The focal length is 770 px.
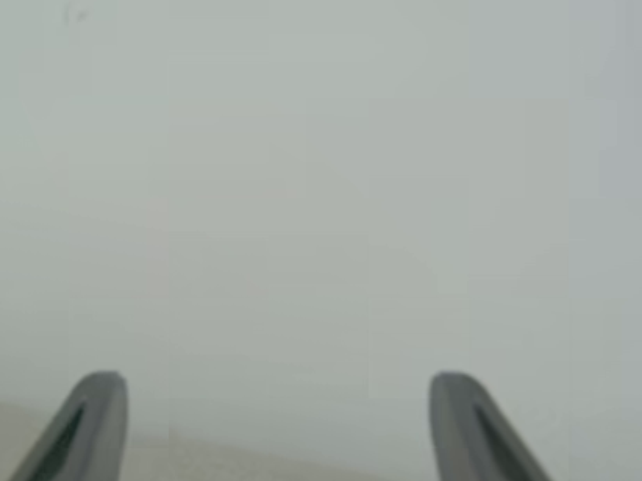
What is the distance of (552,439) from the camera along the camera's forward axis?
1.951ft

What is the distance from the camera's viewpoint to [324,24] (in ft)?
1.83

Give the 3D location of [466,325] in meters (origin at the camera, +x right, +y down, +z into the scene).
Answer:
(0.109, 0.065, 0.589)

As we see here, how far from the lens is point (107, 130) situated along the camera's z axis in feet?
2.00

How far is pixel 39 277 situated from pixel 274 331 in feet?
0.69

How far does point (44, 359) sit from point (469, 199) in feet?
1.29

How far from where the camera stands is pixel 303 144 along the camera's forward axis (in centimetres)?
58.1

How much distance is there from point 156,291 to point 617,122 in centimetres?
36.3

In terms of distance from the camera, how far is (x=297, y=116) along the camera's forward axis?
57.7 cm

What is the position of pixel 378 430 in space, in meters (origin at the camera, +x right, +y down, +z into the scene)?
(0.047, 0.155, 0.623)

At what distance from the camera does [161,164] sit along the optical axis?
607 millimetres

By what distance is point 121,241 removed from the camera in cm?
62.8

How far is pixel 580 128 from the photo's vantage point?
21.35 inches

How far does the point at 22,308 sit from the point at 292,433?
26.3 centimetres

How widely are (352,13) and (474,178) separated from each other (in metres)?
0.14

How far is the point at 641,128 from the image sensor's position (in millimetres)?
535

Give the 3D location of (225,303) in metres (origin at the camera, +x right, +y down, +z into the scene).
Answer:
(-0.078, 0.051, 0.623)

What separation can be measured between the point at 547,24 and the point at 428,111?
0.09 m
